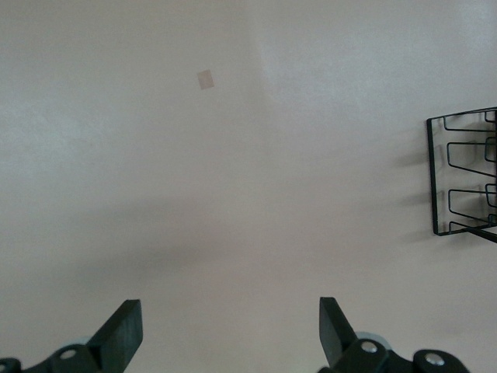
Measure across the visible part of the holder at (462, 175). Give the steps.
Physical span ~ 22.8 cm
Edges: (461, 112), (461, 232)
Span in pixels = 232 - 112 = 120 px
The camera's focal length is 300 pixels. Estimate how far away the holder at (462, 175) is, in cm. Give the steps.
Depth = focal length * physical span / span in pixels = 300 * 22.8 / 120 = 57.0 cm
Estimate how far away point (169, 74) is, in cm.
51.8
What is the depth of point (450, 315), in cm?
61.6
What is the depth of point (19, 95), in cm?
51.6
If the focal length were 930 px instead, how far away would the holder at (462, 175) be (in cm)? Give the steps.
Depth = focal length * physical span / span in pixels = 930 * 22.8 / 120 = 176.7 cm
